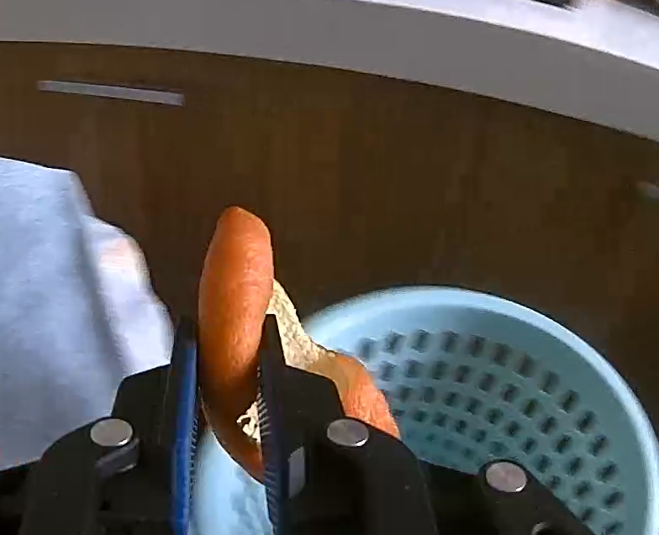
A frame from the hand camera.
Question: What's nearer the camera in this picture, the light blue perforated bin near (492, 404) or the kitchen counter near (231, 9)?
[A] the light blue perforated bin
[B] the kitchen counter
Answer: B

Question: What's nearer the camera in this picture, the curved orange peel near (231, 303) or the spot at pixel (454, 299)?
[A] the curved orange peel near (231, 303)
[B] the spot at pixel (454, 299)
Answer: A

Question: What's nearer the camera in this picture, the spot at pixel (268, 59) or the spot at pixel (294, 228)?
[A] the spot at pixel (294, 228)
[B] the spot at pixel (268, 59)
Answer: B

